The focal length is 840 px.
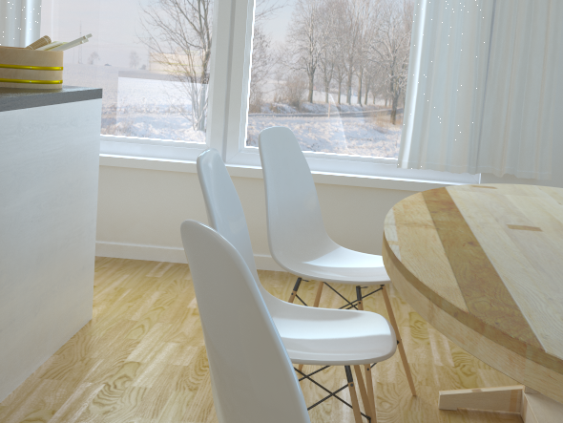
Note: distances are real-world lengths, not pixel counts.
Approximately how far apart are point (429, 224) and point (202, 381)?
117 cm

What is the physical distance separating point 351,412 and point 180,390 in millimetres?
580

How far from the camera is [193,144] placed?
4.56m

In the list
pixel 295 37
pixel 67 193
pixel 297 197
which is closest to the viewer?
pixel 297 197

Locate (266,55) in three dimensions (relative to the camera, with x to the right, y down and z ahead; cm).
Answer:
(-8, -82, 445)

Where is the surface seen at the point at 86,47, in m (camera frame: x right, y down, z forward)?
(-1.03, -0.87, 4.54)

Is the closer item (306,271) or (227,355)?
(227,355)

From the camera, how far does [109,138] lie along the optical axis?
4600mm

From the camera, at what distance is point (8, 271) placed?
8.86ft

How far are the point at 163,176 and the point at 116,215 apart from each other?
1.08ft

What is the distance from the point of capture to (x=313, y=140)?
14.8 feet

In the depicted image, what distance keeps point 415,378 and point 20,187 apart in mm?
1531

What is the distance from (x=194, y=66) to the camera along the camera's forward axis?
450 centimetres

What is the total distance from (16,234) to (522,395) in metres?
1.72

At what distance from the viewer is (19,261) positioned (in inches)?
109

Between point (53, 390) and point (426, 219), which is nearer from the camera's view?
point (426, 219)

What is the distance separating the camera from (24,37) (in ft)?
14.4

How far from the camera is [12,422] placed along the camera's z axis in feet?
8.59

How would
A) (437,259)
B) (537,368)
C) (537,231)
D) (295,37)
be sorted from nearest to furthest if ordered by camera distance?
1. (537,368)
2. (437,259)
3. (537,231)
4. (295,37)

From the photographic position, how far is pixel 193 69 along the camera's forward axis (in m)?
4.50

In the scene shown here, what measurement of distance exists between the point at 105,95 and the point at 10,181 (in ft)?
6.58

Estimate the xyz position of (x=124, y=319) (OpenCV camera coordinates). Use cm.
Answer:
(-65, 44, 361)

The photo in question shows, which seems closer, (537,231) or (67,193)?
(537,231)
